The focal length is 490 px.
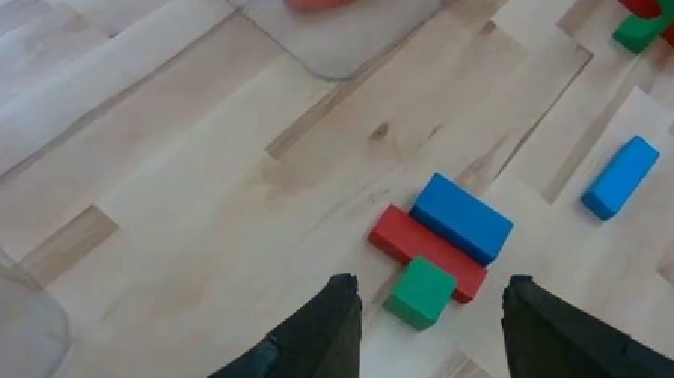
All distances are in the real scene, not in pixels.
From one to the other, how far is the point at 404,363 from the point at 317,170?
13.5 cm

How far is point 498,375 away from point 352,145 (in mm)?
177

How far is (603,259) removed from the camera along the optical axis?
324 mm

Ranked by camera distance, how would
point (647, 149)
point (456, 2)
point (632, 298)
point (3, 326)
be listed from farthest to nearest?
point (456, 2)
point (647, 149)
point (632, 298)
point (3, 326)

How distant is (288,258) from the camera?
0.301 m

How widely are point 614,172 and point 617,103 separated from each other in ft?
0.265

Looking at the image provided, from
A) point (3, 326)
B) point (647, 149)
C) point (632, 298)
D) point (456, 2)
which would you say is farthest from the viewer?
point (456, 2)

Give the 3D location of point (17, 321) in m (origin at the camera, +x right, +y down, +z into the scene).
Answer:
(-0.168, 0.070, 0.271)

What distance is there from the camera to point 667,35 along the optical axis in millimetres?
419

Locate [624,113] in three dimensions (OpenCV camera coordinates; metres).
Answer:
(0.237, -0.063, 0.381)

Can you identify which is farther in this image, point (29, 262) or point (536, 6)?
point (536, 6)

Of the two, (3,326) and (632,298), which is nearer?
(3,326)

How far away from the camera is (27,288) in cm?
27.9

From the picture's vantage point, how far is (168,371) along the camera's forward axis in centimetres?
26.8

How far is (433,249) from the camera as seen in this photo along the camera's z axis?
0.971ft

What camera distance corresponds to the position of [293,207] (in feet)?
1.036

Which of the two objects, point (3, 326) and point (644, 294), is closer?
point (3, 326)

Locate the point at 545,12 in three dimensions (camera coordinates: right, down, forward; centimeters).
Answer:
(18.3, -15.5, 41.7)

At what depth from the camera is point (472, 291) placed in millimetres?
289

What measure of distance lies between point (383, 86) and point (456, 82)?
0.058 metres

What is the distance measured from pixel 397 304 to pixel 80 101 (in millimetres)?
237

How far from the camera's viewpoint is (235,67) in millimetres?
355

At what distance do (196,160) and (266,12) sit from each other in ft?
0.433
